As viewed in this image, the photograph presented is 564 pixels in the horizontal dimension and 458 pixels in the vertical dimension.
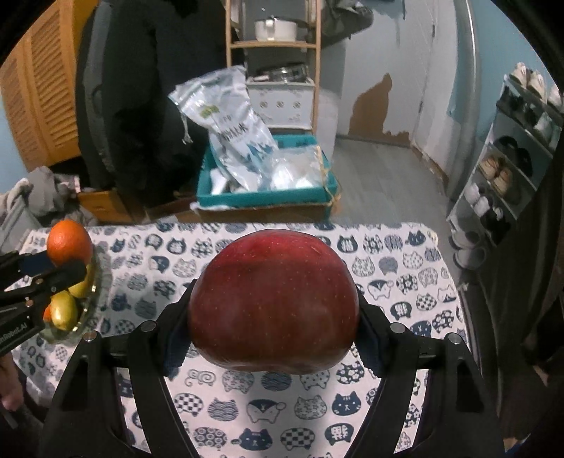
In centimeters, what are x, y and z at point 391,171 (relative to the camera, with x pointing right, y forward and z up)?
(77.6, 123.2, 36.9)

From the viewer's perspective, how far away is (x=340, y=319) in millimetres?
77

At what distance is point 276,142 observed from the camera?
0.667 meters

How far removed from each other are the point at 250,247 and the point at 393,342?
7.0cm

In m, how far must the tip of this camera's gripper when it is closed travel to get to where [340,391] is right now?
0.226

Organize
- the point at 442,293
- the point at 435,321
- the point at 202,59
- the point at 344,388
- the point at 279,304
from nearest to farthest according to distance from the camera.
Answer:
the point at 279,304
the point at 344,388
the point at 435,321
the point at 442,293
the point at 202,59

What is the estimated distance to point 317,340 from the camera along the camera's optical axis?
72mm

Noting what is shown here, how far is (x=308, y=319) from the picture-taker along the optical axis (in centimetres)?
7.3

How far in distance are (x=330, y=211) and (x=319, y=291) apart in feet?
1.763

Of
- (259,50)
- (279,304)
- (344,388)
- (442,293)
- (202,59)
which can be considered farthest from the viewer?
(259,50)

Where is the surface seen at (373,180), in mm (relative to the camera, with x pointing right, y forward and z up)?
(588, 1153, 279)

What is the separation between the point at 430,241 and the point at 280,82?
0.602 meters

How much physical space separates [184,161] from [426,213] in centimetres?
118.0

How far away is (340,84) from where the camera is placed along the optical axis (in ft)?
2.750

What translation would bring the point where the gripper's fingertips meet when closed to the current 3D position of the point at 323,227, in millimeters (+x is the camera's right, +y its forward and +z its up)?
(90, 257, 37)

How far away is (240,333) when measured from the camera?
7.2 centimetres

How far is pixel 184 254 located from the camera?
1.199 feet

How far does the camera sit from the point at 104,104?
38.5 centimetres

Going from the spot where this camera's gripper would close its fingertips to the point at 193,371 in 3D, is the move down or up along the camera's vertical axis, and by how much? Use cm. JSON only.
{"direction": "down", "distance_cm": 16.4}

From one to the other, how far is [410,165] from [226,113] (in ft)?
4.527

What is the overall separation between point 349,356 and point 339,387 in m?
0.049

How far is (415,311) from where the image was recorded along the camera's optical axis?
28.1 cm

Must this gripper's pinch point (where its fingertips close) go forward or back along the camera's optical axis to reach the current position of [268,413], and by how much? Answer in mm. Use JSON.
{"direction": "forward", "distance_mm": 73}

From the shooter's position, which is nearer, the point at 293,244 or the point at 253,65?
the point at 293,244

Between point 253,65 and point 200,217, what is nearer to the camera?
point 200,217

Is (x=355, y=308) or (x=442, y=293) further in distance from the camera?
(x=442, y=293)

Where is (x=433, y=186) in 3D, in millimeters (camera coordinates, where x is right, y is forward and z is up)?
(1076, 1143, 275)
